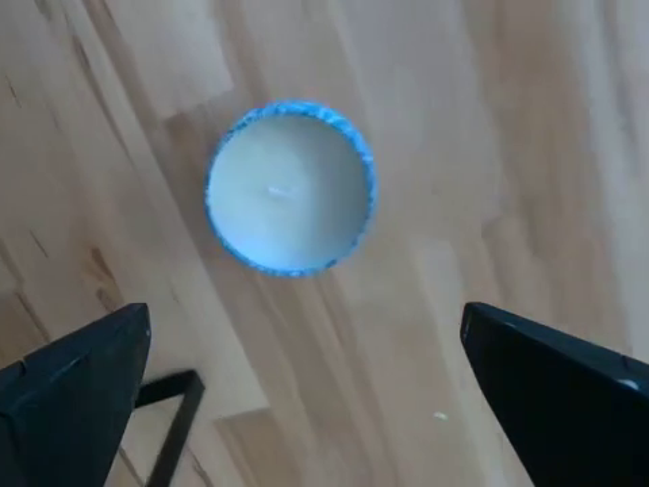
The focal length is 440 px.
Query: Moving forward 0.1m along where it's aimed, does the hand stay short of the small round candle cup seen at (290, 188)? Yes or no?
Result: No.
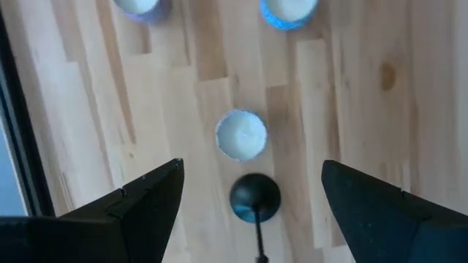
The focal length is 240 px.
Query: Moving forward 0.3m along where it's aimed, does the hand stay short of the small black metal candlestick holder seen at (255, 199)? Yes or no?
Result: No.
